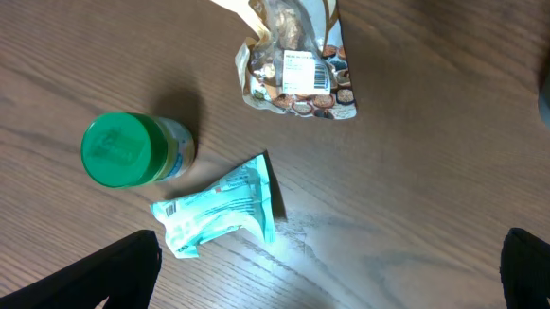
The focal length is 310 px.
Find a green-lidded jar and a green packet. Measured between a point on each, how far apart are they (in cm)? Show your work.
Green-lidded jar: at (137, 150), depth ≈ 25.5 cm
Green packet: at (230, 206), depth ≈ 28.7 cm
Gap in the image plane ≈ 8.8 cm
Depth gap = 28.7 - 25.5 = 3.2 cm
Total distance = √(gap in the image plane² + depth gap²) = √(8.8² + 3.2²) = 9.4 cm
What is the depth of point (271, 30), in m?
0.289
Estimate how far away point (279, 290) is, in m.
0.323
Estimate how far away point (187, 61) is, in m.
0.341
